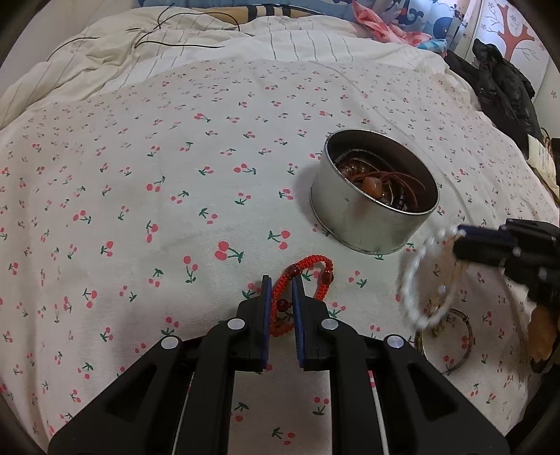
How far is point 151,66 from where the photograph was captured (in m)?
0.335

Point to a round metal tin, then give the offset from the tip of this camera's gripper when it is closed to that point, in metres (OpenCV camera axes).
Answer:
(354, 217), offset (0.049, -0.042, 0.003)

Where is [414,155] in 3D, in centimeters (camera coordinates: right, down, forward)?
(12.3, -6.5, 15.8)

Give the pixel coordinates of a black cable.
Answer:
(169,44)

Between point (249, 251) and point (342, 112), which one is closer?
point (249, 251)

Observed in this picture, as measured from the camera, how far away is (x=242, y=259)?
0.135 metres

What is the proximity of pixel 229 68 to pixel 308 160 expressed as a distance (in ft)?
0.918

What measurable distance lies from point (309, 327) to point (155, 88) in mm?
409

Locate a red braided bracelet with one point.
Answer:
[308,270]

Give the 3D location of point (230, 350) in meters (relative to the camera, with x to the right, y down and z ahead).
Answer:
(-0.017, 0.044, 0.068)

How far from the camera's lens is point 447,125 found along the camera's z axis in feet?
0.919

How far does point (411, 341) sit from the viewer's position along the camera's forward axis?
0.118m

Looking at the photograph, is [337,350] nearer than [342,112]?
Yes

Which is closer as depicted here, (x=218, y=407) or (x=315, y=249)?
(x=218, y=407)

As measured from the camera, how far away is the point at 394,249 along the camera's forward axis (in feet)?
0.490

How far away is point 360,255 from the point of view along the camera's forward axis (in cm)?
14.7

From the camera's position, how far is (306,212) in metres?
0.162

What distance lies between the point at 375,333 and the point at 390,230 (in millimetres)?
69

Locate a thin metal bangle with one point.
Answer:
(459, 336)

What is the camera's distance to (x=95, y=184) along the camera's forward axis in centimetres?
14.6

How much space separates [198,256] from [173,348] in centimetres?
7.7
